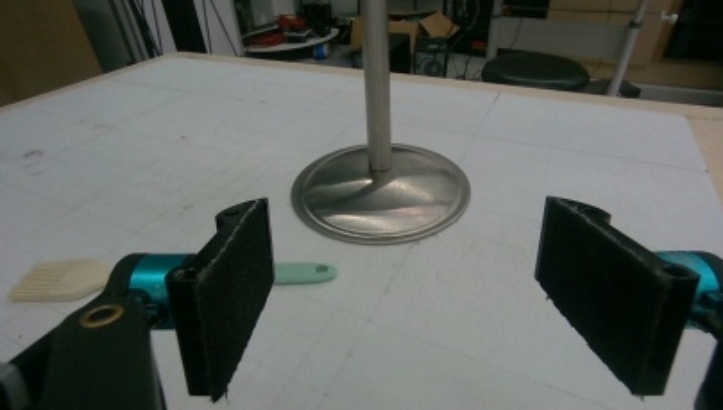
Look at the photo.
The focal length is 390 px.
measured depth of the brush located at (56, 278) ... 10.2in
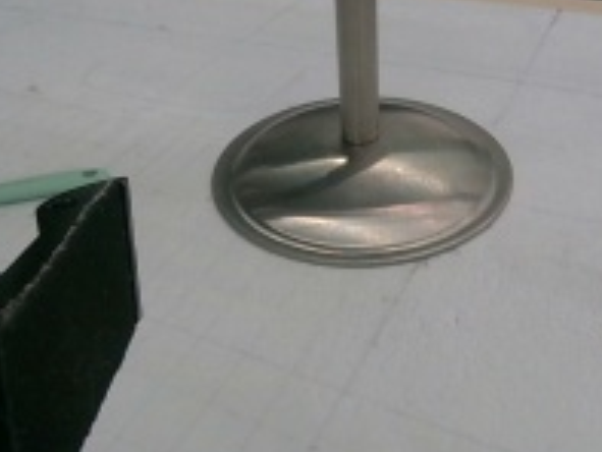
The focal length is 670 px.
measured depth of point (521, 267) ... 10.6in
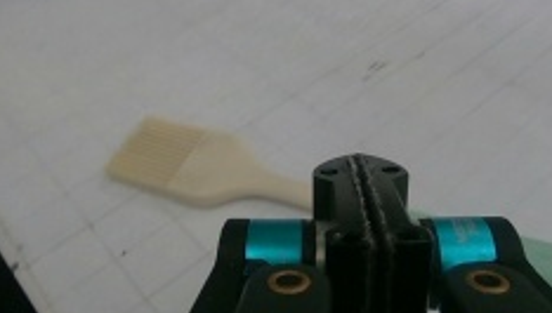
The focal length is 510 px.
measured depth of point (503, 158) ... 7.3in
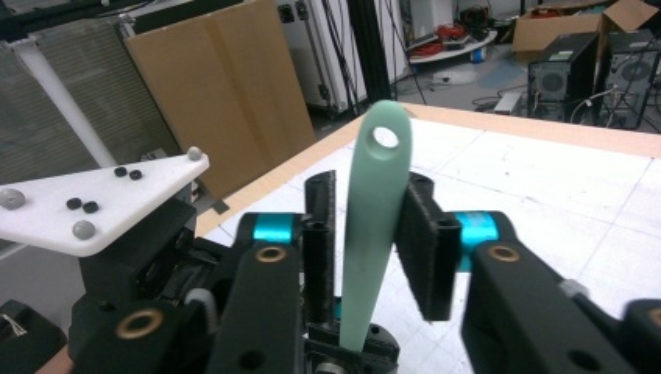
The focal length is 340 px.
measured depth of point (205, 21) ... 62.8in
